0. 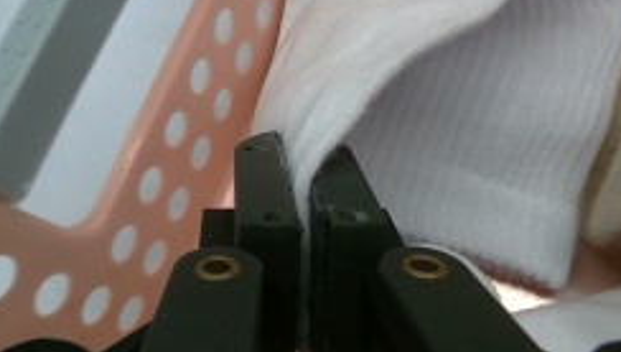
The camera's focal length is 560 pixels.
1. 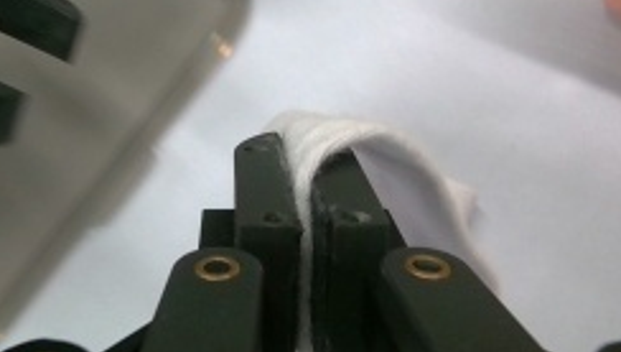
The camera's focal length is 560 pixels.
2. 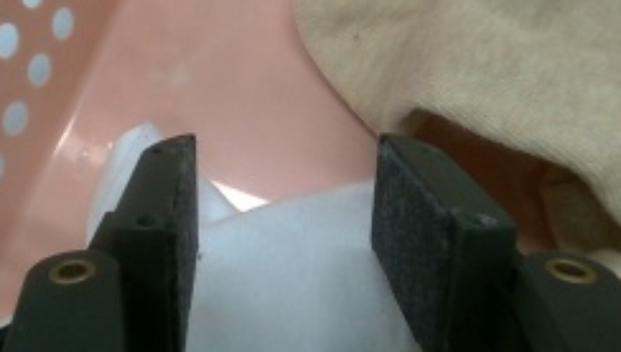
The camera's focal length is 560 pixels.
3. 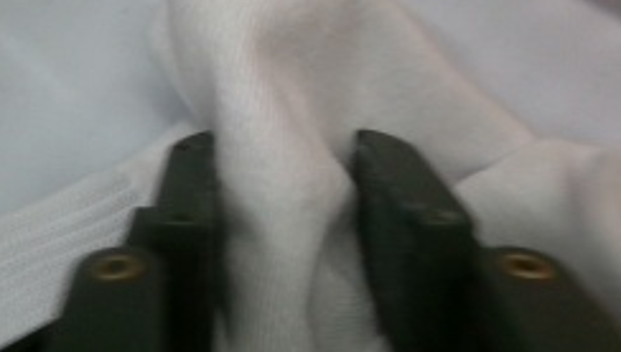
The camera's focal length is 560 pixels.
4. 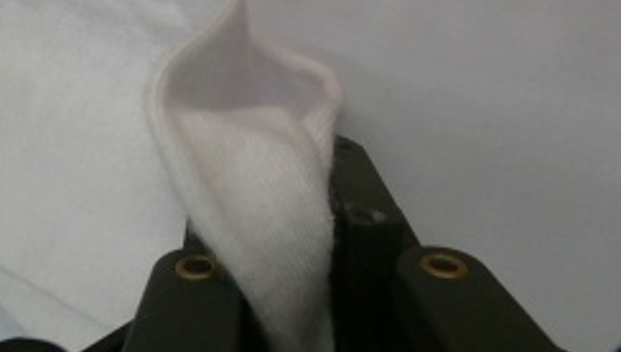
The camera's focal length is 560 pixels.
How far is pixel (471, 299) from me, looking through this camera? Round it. 7cm.
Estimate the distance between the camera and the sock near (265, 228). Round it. 8cm.
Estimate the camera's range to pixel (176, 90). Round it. 10cm.
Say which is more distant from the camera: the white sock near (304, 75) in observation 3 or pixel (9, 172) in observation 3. Pixel (9, 172) in observation 3.
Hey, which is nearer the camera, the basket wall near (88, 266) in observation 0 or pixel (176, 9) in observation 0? The basket wall near (88, 266) in observation 0.
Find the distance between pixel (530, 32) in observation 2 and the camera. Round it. 12cm.
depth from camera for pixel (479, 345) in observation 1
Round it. 6cm.
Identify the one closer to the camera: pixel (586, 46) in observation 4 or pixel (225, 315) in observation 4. Pixel (225, 315) in observation 4.
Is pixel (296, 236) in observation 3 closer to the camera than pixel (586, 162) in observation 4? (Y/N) Y.
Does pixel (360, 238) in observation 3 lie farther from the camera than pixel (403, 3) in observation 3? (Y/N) N.
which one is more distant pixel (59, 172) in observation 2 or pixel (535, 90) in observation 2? Pixel (59, 172) in observation 2.
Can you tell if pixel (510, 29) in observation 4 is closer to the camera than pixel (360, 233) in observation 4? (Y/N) N.
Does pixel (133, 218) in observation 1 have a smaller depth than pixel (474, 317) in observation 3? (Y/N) N.
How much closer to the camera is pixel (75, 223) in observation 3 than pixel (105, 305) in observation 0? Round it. 3cm.
